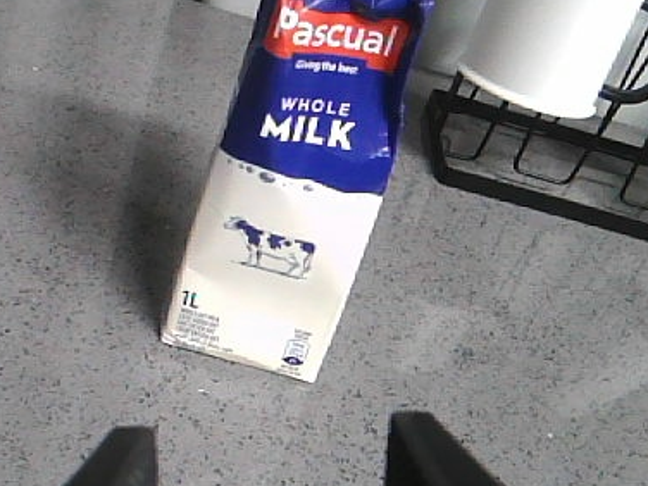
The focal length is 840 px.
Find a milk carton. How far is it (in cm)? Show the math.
Location: (304, 159)
Endpoints: (232, 103), (393, 151)
Span in pixels = √((393 - 232)² + (151 - 103)²) = 168 px
Actual span ≈ 6.2 cm
Depth = focal length × actual span / span in pixels = 840 × 6.2 / 168 = 31.0 cm
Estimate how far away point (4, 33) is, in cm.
56.7
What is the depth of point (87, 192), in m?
0.454
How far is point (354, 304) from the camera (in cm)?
44.4
